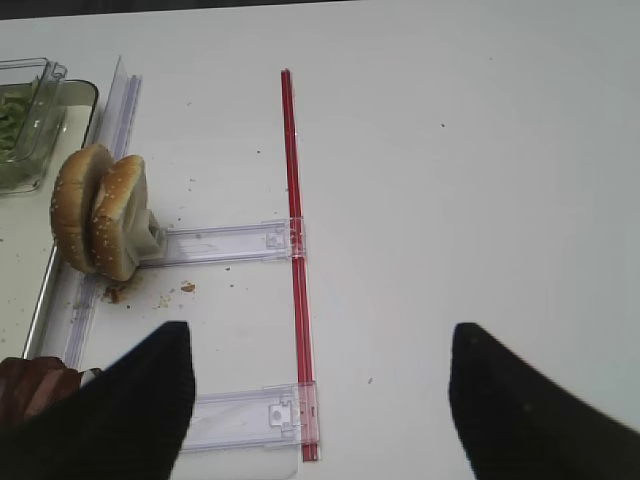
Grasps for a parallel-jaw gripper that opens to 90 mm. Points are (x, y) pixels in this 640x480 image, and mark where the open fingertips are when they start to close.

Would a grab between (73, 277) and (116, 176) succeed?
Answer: No

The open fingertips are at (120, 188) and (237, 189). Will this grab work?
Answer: No

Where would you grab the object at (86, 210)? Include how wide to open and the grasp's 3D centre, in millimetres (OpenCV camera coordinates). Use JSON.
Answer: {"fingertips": [[44, 205], [168, 202]], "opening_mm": 87, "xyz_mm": [-153, -15, 348]}

